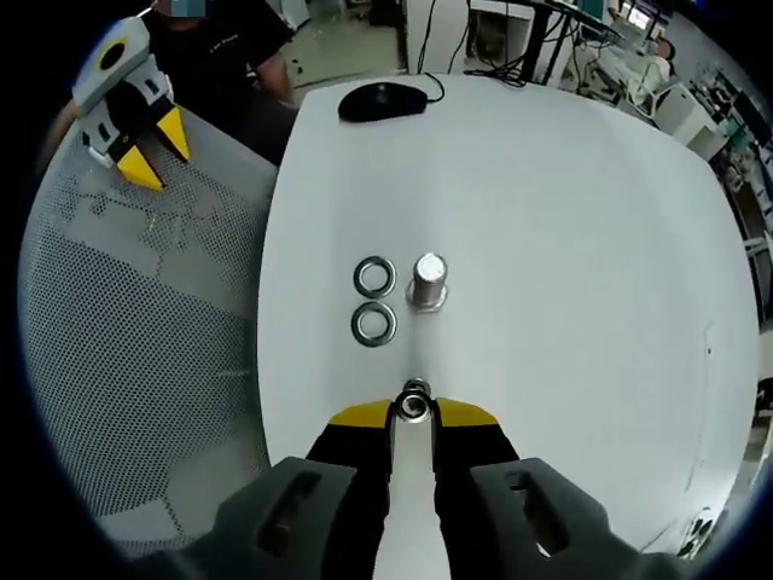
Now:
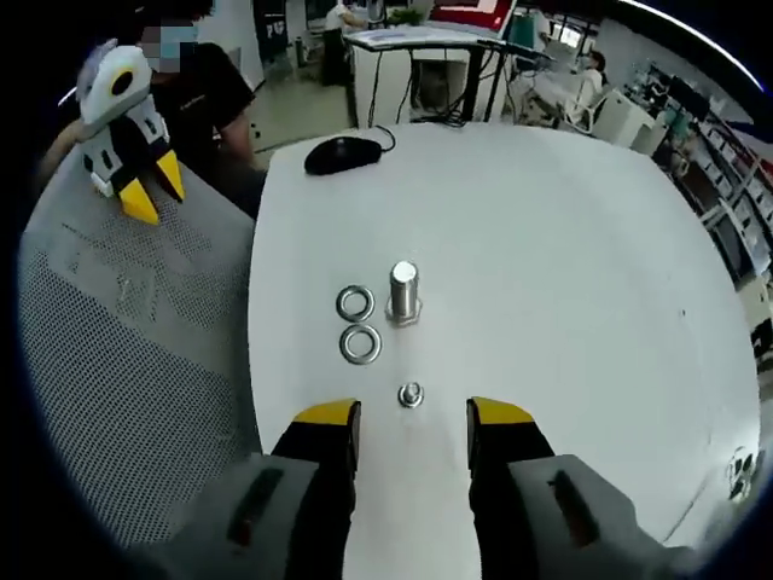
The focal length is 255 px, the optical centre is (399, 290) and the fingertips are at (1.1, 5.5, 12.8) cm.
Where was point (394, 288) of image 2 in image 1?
[418, 282]
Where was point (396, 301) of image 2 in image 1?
[419, 292]
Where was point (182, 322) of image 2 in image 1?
[191, 272]
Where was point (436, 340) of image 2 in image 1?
[456, 331]
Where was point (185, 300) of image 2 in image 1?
[195, 251]
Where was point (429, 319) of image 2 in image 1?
[453, 308]
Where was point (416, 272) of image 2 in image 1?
[444, 269]
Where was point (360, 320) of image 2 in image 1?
[378, 297]
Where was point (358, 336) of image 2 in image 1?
[373, 315]
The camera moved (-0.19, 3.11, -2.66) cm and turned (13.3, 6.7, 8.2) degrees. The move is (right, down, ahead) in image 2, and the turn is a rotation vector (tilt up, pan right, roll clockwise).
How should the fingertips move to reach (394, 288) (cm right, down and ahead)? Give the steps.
In image 1: (418, 282)
Lens distortion: small
Without the rotation = (418, 282) rotated by (-13.3, -6.7, -8.2) degrees = (391, 341)
Disparity in y = 341 - 288 = 53 px
Pixels from centre = 341 - 290 = 51 px
Depth = (focal length * move down - pixels from centre * move ahead) / disparity = (255 * 3.11 - 51 * (-2.66)) / 53 = (793.05 - (-135.66)) / 53 = 928.71 / 53 = 17.5 cm
Right of the camera = (x - centre x) * depth / focal length = (394 - 399) * 17.5 / 255 = -0.3 cm
Down from the camera = (y - centre y) * depth / focal length = (288 - 290) * 17.5 / 255 = -0.1 cm
From the fingertips = (right, down, depth) - fingertips = (-0.3, -0.1, 17.5) - (1.1, 5.5, 12.8) = (-1.4, -5.6, 4.7) cm
Between the fingers? no
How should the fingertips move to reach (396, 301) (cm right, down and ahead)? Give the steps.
In image 1: (419, 292)
Lens distortion: small
Without the rotation = (419, 292) rotated by (-13.3, -6.7, -8.2) degrees = (394, 351)
Disparity in y = 351 - 301 = 50 px
Pixels from centre = 351 - 290 = 61 px
Depth = (focal length * move down - pixels from centre * move ahead) / disparity = (255 * 3.11 - 61 * (-2.66)) / 50 = (793.05 - (-162.26)) / 50 = 955.31 / 50 = 19.1 cm
Right of the camera = (x - centre x) * depth / focal length = (396 - 399) * 19.1 / 255 = -0.2 cm
Down from the camera = (y - centre y) * depth / focal length = (301 - 290) * 19.1 / 255 = 0.8 cm
From the fingertips = (right, down, depth) - fingertips = (-0.2, 0.8, 19.1) - (1.1, 5.5, 12.8) = (-1.3, -4.7, 6.3) cm
Between the fingers? no
